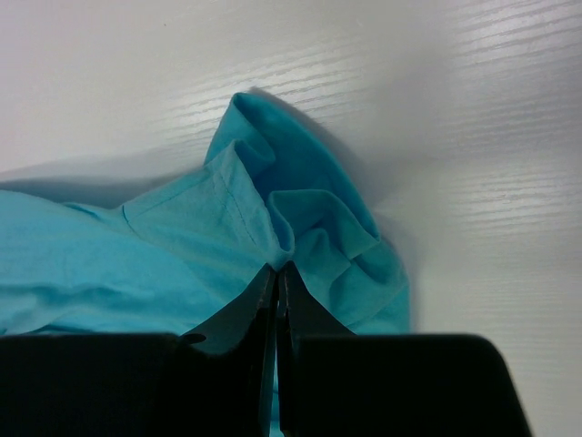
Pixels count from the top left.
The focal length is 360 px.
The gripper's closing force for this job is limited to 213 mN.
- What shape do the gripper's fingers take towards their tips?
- Narrow and tapered
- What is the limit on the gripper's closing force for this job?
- 213 mN
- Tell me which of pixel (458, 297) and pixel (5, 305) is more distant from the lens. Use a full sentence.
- Between pixel (458, 297) and pixel (5, 305), the one lying at greater depth is pixel (5, 305).
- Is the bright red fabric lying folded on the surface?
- The fabric is teal rather than red, and it lies in loose, crumpled folds.
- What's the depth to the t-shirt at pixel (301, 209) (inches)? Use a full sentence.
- The image puts the t-shirt at pixel (301, 209) at a depth of 7.1 inches.
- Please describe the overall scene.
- A crumpled teal fabric item lies on a pale surface with faint streaks. A black gripper extends from the bottom of the view, with its narrow fingertips together at the fabric.
